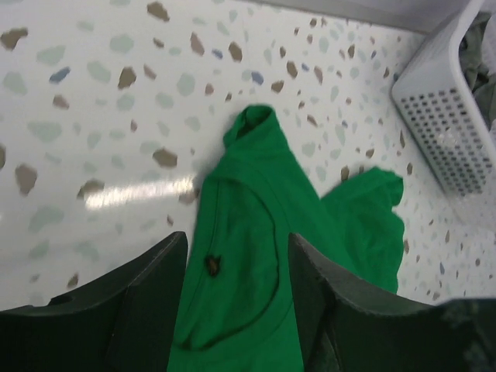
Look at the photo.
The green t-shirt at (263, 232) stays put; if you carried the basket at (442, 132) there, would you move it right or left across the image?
left
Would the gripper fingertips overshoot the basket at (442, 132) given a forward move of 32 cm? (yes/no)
Yes.
